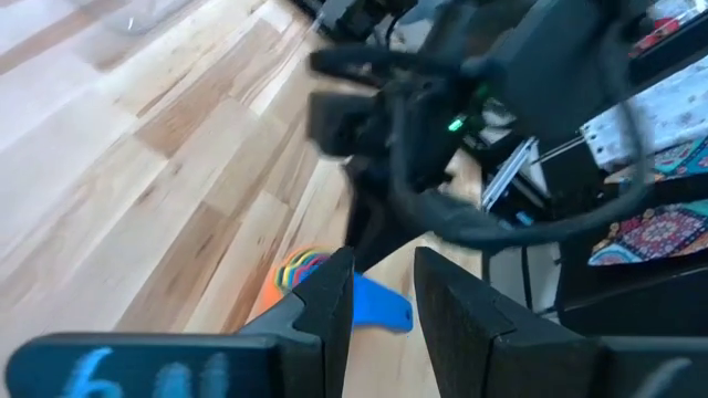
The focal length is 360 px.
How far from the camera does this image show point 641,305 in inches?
74.47

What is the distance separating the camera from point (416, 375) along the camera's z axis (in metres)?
0.402

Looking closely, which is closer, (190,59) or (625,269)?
(190,59)

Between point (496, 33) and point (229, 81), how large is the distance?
337 mm

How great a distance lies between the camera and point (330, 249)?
0.407 metres

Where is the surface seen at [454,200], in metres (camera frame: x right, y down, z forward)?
(0.054, -0.001, 0.200)

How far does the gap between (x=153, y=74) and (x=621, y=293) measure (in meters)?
2.477

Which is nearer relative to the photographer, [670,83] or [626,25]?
[626,25]

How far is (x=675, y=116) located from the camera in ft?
8.482

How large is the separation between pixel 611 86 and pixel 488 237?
93mm

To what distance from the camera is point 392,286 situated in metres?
0.438

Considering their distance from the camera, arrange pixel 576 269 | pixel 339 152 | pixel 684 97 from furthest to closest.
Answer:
pixel 684 97 → pixel 576 269 → pixel 339 152

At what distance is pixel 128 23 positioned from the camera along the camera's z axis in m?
0.373

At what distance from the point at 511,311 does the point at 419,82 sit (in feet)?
0.610

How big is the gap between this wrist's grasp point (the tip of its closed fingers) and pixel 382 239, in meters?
0.159

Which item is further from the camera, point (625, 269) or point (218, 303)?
point (625, 269)

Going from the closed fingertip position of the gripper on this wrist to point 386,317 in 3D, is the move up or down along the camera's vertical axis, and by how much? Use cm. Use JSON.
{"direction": "down", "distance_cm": 8.5}

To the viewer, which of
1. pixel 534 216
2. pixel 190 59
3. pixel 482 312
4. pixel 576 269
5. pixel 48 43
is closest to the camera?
pixel 482 312

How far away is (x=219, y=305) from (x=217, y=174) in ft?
0.431

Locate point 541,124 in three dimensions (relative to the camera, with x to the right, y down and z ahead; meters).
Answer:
(0.089, -0.037, 0.171)

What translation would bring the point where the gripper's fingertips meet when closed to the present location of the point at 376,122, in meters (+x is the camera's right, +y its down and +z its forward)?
(0.002, -0.067, 0.106)

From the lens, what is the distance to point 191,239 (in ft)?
1.043

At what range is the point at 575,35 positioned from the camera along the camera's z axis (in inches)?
6.09

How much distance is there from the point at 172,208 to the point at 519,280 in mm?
2355

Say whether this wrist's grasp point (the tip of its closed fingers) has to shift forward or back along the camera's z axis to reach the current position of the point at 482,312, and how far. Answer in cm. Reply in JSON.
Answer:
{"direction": "back", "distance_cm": 4.3}

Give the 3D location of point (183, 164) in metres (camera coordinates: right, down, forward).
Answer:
(-0.167, -0.036, 0.344)

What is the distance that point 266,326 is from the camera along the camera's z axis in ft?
0.198
